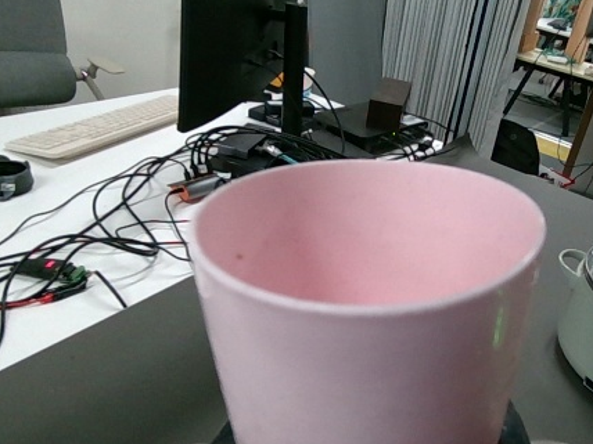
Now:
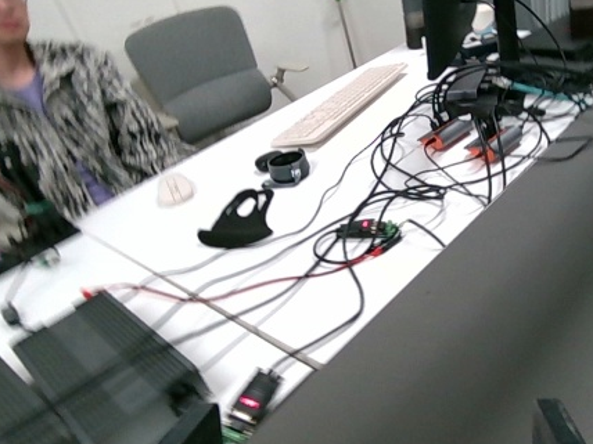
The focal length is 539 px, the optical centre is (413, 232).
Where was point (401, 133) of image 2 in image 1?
[154, 174]
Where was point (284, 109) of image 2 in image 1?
[55, 110]
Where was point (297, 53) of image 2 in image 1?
[128, 52]
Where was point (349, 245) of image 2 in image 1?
[19, 284]
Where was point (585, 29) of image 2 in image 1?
[379, 121]
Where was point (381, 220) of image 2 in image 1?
[72, 264]
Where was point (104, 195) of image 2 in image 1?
out of view
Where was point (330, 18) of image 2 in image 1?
[176, 29]
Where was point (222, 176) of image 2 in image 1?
out of view
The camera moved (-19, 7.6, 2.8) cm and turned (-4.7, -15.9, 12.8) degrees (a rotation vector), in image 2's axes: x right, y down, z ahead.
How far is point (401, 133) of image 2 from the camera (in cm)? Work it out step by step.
Same point in image 1: (154, 174)
Lens distortion: small
Corrected for the turn = (154, 174) rotated by (4.7, 15.9, -12.8) degrees = (308, 175)
Shift in x = 308 - 401 = -93 px
Pixels from centre = 308 - 413 = -105 px
Depth = (focal length × move right - pixels from centre × move ahead) / shift = (539 × (-19) - (-105) × 2.8) / (-93) = (-10241 - (-294)) / (-93) = -9947 / (-93) = 107.0 cm
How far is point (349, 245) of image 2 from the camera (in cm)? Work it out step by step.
Same point in image 1: (19, 284)
Lens distortion: small
Corrected for the turn = (19, 284) rotated by (4.7, 15.9, -12.8) degrees = (228, 294)
Shift in x = 228 - 349 = -121 px
Pixels from centre = 228 - 413 = -185 px
Depth = (focal length × move right - pixels from centre × move ahead) / shift = (539 × (-19) - (-185) × 2.8) / (-121) = (-10241 - (-518)) / (-121) = -9723 / (-121) = 80.4 cm
